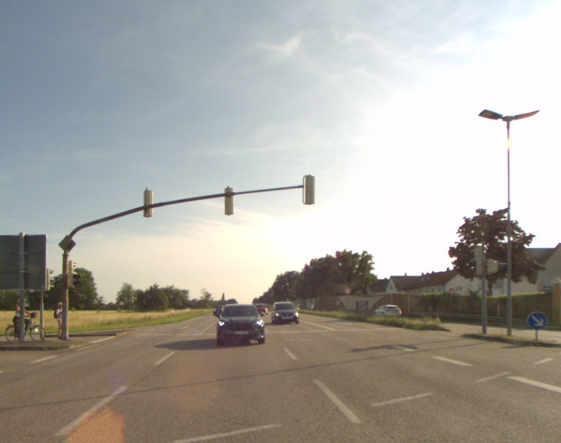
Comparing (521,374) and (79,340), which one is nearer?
(521,374)

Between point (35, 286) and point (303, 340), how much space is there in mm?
11245

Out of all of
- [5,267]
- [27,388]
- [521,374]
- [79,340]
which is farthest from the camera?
[79,340]

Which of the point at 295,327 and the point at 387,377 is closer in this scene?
the point at 387,377

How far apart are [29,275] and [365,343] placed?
44.7ft

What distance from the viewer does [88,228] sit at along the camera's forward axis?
16727mm

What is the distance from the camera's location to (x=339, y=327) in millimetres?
24774

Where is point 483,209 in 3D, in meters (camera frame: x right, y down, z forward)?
(20.91, -0.74, 47.05)

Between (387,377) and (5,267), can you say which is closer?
(387,377)

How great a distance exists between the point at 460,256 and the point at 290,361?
38107 mm

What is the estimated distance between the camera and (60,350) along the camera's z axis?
13.7 meters

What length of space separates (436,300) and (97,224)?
38414 millimetres

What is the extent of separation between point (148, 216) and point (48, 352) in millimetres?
6732

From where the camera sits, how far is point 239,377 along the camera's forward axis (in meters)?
8.79

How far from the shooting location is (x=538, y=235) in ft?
148

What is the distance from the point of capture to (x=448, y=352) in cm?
1256

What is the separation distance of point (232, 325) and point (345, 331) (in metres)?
9.07

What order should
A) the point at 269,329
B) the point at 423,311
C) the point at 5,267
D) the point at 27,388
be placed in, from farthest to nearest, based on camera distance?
the point at 423,311 → the point at 269,329 → the point at 5,267 → the point at 27,388

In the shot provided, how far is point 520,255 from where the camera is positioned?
151ft

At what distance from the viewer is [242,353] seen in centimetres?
1309

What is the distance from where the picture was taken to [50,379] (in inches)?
339

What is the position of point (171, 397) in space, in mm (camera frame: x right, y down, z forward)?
(-1997, 3178, 6883)

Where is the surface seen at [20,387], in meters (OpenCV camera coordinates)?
(-5.58, 3.45, 7.75)
